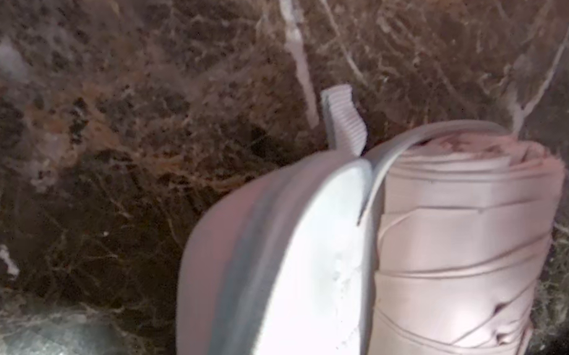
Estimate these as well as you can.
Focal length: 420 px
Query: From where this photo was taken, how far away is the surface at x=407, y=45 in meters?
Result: 0.177
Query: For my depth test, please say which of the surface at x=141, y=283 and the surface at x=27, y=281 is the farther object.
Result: surface at x=141, y=283
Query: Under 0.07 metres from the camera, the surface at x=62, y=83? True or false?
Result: False.
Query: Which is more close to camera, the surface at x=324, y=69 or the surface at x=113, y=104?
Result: surface at x=113, y=104
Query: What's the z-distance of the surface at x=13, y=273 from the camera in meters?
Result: 0.099
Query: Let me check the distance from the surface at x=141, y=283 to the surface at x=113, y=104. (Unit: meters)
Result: 0.052
